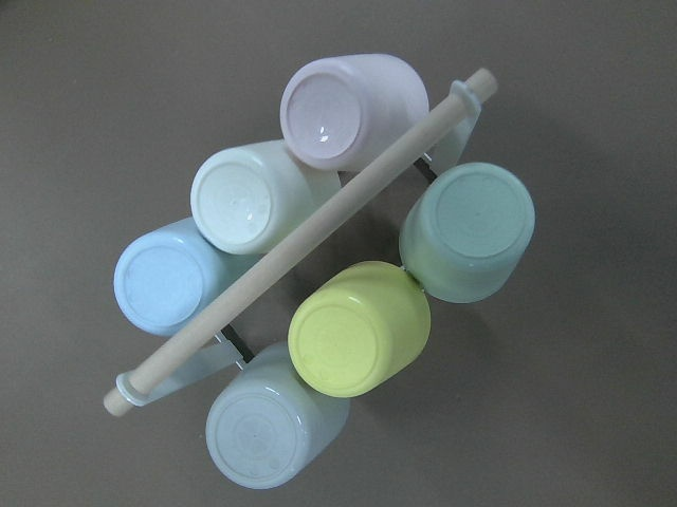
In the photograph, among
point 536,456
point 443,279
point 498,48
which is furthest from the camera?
point 498,48

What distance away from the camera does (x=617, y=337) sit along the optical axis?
382 mm

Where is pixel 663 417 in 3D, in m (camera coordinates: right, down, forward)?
(0.248, 0.124, 0.374)

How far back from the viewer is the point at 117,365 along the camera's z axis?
433mm

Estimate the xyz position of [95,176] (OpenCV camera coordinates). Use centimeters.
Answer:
(-22.1, -7.2, 44.7)

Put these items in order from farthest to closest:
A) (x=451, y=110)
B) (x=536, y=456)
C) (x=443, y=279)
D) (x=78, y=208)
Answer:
1. (x=78, y=208)
2. (x=536, y=456)
3. (x=443, y=279)
4. (x=451, y=110)

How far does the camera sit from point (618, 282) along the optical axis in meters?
0.39

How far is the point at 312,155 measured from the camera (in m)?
0.27

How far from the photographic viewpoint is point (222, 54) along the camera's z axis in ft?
1.44

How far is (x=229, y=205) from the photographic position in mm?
264

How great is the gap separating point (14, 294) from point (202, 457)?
9.05 inches

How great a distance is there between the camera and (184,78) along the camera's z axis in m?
0.44

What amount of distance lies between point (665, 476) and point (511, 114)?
1.003 feet

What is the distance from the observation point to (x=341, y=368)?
0.25m

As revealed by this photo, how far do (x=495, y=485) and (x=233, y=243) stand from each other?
28.6 cm

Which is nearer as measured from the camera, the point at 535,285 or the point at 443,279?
the point at 443,279

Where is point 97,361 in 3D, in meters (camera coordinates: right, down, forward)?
(-0.213, 0.093, 0.435)

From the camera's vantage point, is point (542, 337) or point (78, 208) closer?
point (542, 337)

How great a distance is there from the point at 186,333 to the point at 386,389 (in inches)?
8.11

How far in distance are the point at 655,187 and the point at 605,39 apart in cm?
12.7

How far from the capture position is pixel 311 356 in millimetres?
256

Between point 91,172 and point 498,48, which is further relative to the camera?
point 91,172

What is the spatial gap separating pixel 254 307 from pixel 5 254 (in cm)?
24.3
